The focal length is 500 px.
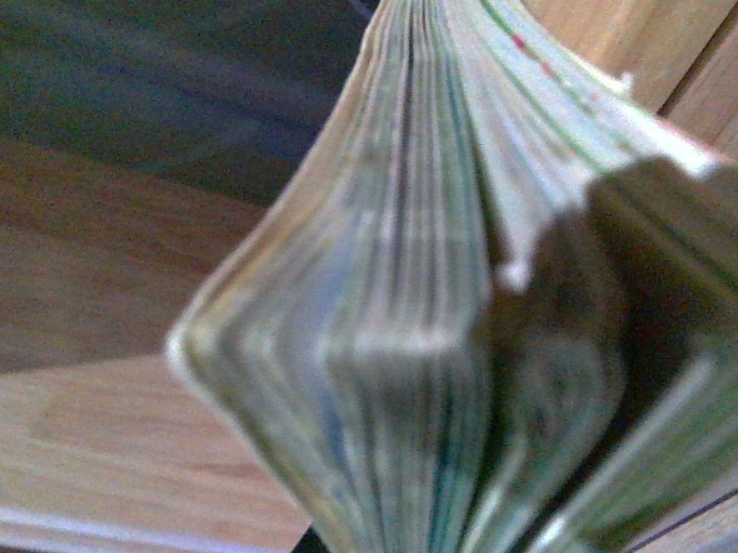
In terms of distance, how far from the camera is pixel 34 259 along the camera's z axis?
34.2 cm

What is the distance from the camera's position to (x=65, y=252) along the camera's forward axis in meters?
0.357

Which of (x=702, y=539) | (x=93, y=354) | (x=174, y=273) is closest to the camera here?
(x=702, y=539)

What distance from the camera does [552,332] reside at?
6.1cm

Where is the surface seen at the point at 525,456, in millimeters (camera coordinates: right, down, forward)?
(19, 22, 59)

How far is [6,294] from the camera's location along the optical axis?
315 millimetres

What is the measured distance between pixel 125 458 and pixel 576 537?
266mm

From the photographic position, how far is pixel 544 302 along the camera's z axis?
6.3 cm

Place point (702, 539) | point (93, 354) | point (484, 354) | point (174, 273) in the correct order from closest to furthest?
point (484, 354)
point (702, 539)
point (93, 354)
point (174, 273)

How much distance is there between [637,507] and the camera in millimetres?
70

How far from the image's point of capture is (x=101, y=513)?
242 millimetres

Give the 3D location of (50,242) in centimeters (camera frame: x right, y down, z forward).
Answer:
(-22.8, -2.5, 35.9)

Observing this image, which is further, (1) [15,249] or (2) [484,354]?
(1) [15,249]

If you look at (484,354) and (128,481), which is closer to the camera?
(484,354)

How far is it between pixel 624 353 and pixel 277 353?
0.048 meters

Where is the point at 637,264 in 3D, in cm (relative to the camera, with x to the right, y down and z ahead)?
(4.2, -0.2, 7.6)

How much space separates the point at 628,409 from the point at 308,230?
51 mm

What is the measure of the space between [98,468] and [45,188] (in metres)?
0.252

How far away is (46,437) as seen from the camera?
260 millimetres

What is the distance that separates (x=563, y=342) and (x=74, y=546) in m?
0.281

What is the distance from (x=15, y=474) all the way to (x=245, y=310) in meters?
0.258

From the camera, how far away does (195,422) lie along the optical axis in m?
0.293
